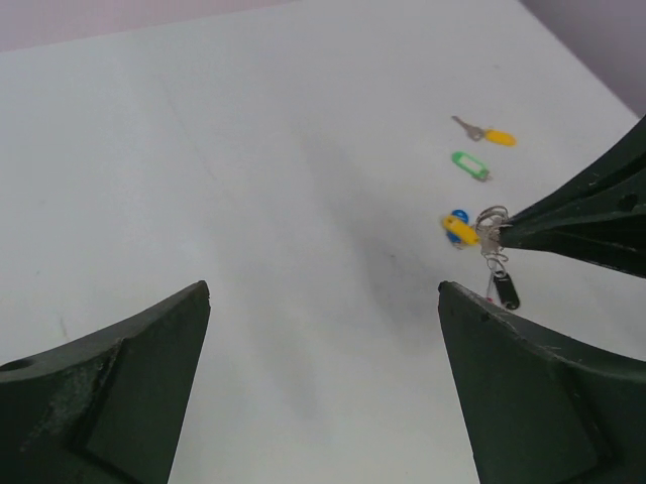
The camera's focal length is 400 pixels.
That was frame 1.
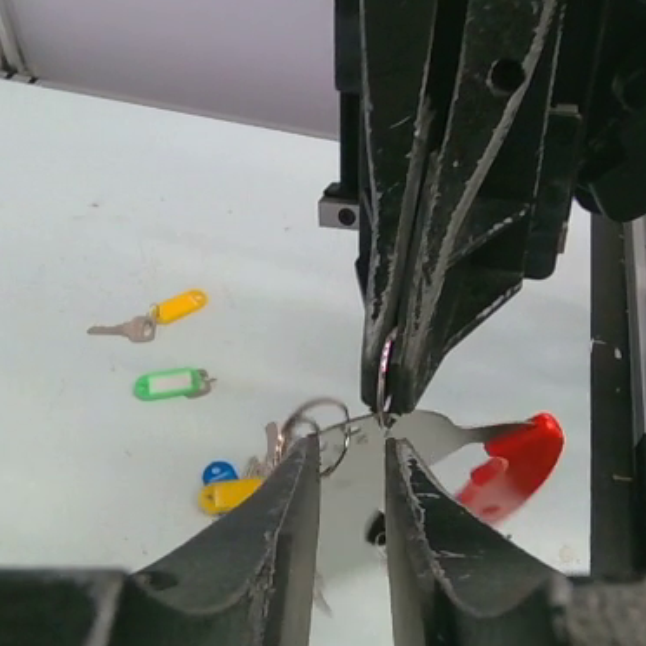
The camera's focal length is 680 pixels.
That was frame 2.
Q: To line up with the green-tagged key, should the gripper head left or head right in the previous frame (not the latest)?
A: right
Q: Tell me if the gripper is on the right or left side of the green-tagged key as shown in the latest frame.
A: right
